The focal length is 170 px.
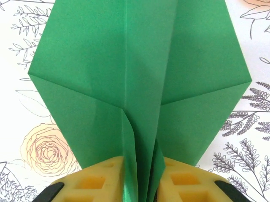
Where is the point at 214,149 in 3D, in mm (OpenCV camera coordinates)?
(49, 30, 103)

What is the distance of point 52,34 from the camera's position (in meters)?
0.089

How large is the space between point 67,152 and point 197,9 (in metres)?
0.117

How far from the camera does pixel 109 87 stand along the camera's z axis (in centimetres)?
9.3

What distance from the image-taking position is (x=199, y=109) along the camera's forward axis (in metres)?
0.095

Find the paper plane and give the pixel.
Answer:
(139, 71)

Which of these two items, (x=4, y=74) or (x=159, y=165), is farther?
(x=4, y=74)

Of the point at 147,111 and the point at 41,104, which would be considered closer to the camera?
the point at 147,111

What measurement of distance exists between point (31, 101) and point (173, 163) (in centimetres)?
9.1

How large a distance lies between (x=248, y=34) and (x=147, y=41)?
0.231ft

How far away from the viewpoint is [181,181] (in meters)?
0.071

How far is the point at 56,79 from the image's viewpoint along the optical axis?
0.294 feet

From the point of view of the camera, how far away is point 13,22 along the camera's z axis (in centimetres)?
10.0

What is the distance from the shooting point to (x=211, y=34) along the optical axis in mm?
97

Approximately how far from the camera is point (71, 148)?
3.61 inches

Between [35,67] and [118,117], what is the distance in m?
0.053

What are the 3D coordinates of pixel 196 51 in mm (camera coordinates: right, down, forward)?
(35, -29, 97)
